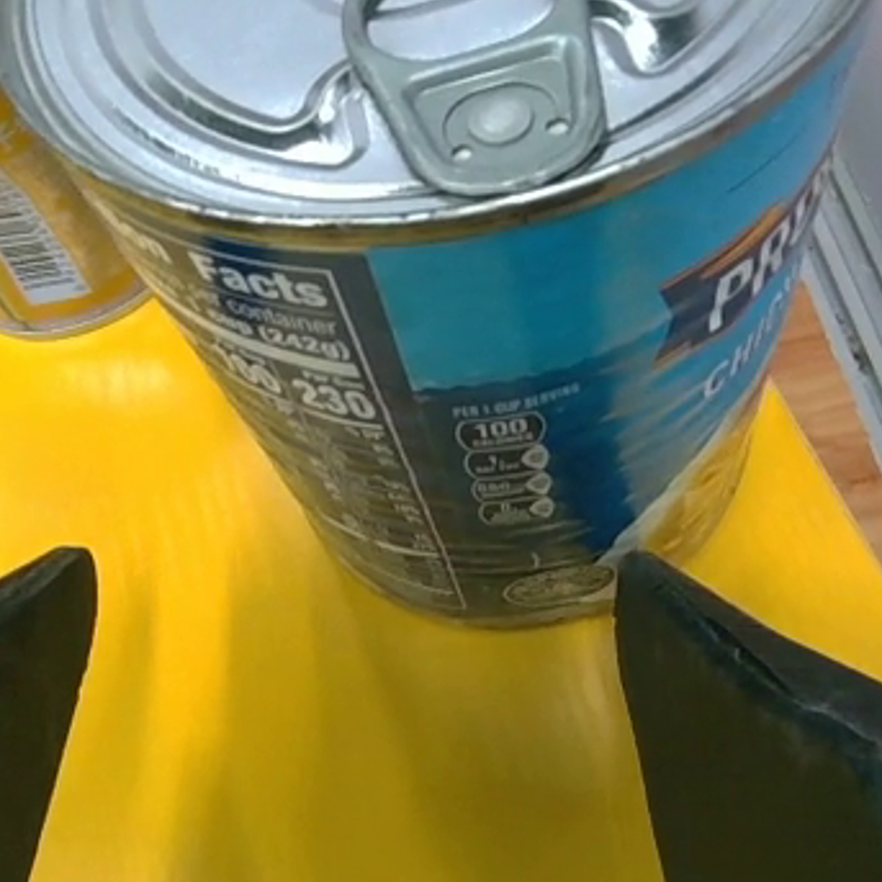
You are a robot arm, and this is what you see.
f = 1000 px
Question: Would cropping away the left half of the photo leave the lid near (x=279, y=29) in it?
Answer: No.

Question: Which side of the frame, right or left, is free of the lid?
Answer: Right.

